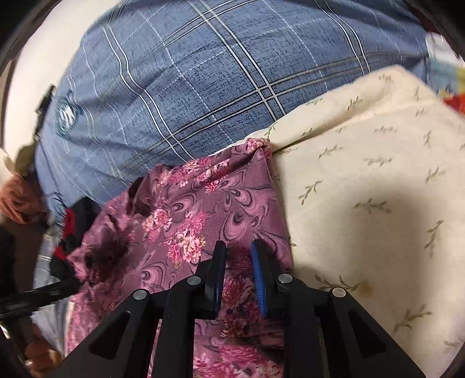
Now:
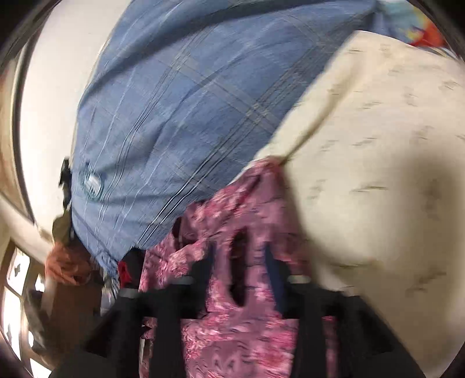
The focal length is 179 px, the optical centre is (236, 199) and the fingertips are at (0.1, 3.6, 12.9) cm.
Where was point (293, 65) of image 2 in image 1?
[324, 64]
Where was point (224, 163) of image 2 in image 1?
[211, 132]
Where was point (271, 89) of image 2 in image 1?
[291, 76]
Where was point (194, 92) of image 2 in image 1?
[212, 48]
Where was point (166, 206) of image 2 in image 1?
[133, 161]
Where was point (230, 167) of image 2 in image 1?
[216, 139]
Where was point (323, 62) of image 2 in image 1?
[354, 76]
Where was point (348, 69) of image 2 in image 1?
[376, 91]
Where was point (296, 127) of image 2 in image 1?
[303, 122]
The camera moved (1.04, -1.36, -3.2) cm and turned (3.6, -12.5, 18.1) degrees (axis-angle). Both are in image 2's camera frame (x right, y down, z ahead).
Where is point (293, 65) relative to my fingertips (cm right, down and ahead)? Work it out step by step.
Match in image 1: (324, 64)
Lens distortion: significant, but it mostly cancels in the depth
Without the rotation = (324, 64) rotated by (-3.6, 12.5, -18.1) degrees = (321, 40)
Disparity in x = 321 - 293 = 28 px
Pixels from centre = 321 - 236 = 85 px
Depth = (focal length · move right - pixels from centre · move ahead) / disparity = (179 · 1.04 - 85 · (-3.2)) / 28 = (186.16 - (-272)) / 28 = 458.16 / 28 = 16.4 cm
Right of the camera ≈ 6.9 cm
Down from the camera ≈ -16.3 cm
From the fingertips = (right, down, depth) - fingertips = (6.9, -16.3, 16.4) - (0.1, 3.6, 12.9) = (6.8, -19.9, 3.5) cm
Between the fingers? no
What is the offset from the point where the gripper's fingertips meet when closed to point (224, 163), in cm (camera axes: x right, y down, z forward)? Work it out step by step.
Match in image 1: (211, 132)
Lens distortion: too large to triangulate
Depth ≈ 27.0 cm
Right of the camera = (x - centre x) · depth / focal length = (224 - 236) · 27.0 / 179 = -1.8 cm
Down from the camera = (y - centre y) · depth / focal length = (163 - 199) · 27.0 / 179 = -5.4 cm
From the fingertips = (right, down, depth) - fingertips = (-1.8, -5.4, 27.0) - (0.1, 3.6, 12.9) = (-1.9, -9.0, 14.1) cm
Between the fingers? no
